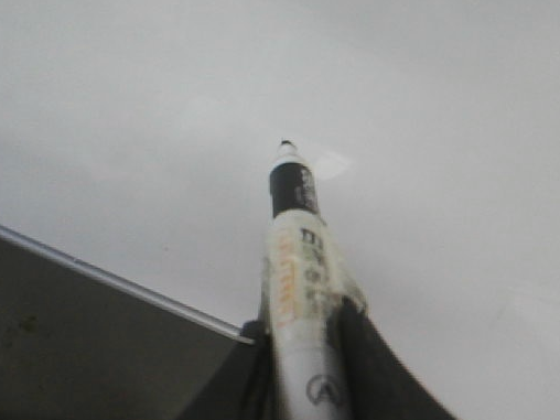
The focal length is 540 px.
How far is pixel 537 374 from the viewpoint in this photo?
413 mm

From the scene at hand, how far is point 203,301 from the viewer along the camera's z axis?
0.505 meters

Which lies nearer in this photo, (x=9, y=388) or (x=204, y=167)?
(x=204, y=167)

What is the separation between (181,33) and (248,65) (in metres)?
0.047

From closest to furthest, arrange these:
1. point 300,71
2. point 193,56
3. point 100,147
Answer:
point 300,71
point 193,56
point 100,147

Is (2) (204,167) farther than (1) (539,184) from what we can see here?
Yes

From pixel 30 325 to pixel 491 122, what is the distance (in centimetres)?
115.6

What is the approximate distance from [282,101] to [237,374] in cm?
27.5

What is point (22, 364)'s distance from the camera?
118.0 centimetres

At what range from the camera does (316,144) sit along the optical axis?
358mm

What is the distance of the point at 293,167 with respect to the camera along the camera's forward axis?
5.68 inches

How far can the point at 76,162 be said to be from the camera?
1.470ft

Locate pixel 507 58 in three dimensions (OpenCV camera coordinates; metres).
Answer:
(0.119, -0.079, 0.282)

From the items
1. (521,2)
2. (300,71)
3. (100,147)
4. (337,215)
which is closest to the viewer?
(521,2)

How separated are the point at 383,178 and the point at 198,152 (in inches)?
5.33

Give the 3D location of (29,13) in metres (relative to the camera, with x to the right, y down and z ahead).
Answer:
(-0.168, -0.131, 0.374)

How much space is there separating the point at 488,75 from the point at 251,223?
0.206m

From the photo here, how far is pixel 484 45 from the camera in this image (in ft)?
0.926

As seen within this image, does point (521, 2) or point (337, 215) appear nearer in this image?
point (521, 2)

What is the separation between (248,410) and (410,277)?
1.102 feet

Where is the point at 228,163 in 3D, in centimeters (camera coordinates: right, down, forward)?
(-3.7, -3.4, 39.4)

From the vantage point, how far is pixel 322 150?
35.8 centimetres

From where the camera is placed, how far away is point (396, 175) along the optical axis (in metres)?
0.350
